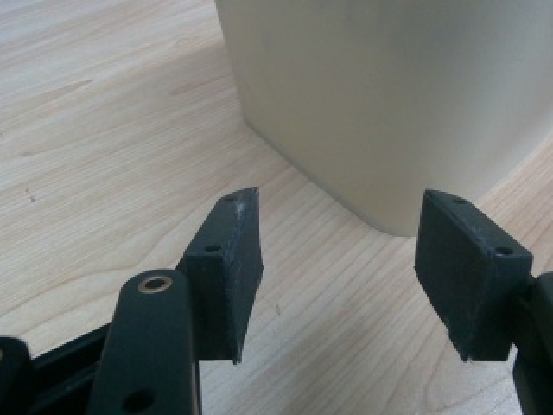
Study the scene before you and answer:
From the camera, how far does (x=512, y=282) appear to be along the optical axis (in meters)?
0.07

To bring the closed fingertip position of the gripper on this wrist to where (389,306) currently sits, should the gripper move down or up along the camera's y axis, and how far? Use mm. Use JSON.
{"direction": "down", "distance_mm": 31}

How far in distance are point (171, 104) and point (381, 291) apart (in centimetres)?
17.3

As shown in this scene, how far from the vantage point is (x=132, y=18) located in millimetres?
326

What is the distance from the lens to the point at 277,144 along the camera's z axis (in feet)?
0.66

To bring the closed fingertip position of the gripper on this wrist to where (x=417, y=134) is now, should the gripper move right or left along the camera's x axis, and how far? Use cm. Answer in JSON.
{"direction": "right", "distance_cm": 2.7}

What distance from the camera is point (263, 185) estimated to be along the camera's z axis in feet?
0.63

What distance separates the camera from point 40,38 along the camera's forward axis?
0.31 meters

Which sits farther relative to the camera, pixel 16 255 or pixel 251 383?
pixel 16 255

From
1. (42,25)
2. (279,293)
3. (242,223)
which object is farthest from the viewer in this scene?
(42,25)

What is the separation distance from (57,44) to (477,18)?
12.55 inches

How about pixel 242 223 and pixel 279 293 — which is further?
pixel 279 293

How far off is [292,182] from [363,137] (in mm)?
60

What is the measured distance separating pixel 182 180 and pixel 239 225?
11.9 centimetres

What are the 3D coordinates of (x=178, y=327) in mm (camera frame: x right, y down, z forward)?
(-15, 19, 60)

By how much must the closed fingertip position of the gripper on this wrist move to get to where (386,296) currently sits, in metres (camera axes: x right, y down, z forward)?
(0.025, 0.028, 0.035)

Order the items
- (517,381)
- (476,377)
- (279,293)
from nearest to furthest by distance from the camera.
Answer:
(517,381) < (476,377) < (279,293)

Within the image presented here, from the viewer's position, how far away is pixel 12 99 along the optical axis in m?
0.26

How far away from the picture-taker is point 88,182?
0.20m

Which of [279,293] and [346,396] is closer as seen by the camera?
[346,396]

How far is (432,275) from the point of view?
0.10m

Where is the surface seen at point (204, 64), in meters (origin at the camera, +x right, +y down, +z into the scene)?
(-0.050, -0.101, 0.269)

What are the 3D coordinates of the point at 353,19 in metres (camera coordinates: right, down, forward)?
(0.023, -0.055, 0.109)

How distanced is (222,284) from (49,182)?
0.17 metres

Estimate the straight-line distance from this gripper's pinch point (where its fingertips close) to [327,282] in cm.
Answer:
4.8

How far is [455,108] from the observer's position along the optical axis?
0.356 feet

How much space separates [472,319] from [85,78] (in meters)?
0.28
